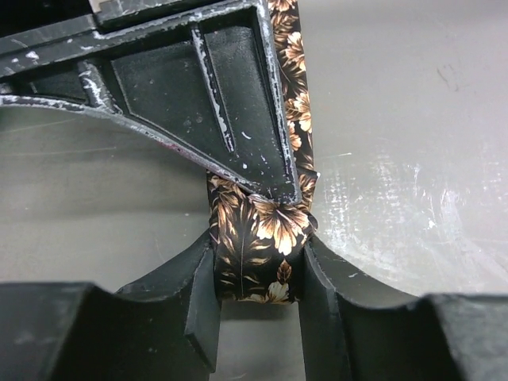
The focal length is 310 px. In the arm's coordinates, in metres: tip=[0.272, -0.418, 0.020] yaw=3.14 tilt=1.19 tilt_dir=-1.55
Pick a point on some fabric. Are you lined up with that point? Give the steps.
Fabric: pixel (259, 234)
Spot straight below the gripper: (260, 230)
Gap right in the picture ≈ 0.003 m
Gap up in the picture ≈ -0.009 m
Picture right, in the arm's axes = (cos(yaw), sin(yaw)) = (cos(3.14), sin(3.14)) = (-1.000, 0.002)
Picture up, in the arm's axes = (-sin(yaw), cos(yaw)) = (-0.002, -1.000)
Move = gap right * picture right + gap up * picture up = 0.003 * (-1.000, 0.002) + (-0.009) * (-0.002, -1.000) = (-0.003, 0.009) m
Target = tip + move = (0.272, -0.418) + (-0.003, 0.009) = (0.269, -0.409) m
Length of the move = sqrt((-0.003)^2 + 0.009^2) = 0.009 m
Lined up (within 0.02 m)? 0.009 < 0.02, so yes
